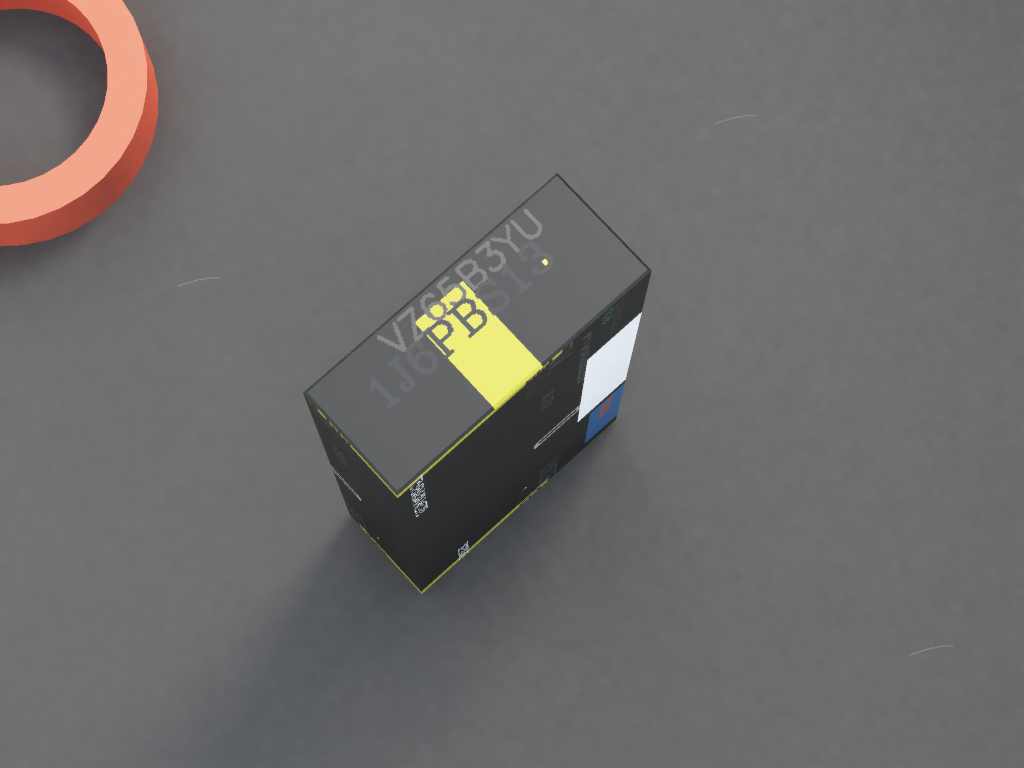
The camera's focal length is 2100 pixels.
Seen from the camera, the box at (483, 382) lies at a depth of 54.1 cm.
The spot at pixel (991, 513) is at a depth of 71.3 cm.
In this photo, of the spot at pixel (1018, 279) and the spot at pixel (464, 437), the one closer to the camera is the spot at pixel (464, 437).
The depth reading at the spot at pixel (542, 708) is 69.6 cm.
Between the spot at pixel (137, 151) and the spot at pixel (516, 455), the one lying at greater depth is the spot at pixel (137, 151).
